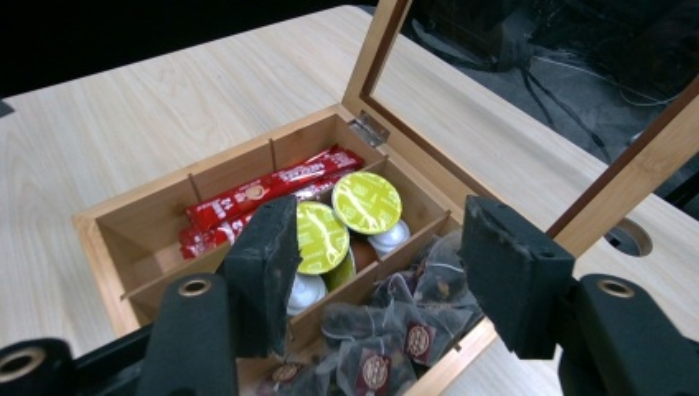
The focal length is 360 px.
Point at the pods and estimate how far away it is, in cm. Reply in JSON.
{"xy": [366, 203], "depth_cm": 26.6}
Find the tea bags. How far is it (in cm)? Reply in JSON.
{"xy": [396, 322], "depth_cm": 22.8}
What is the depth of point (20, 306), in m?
0.274
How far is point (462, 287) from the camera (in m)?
0.241
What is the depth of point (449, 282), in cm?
23.8
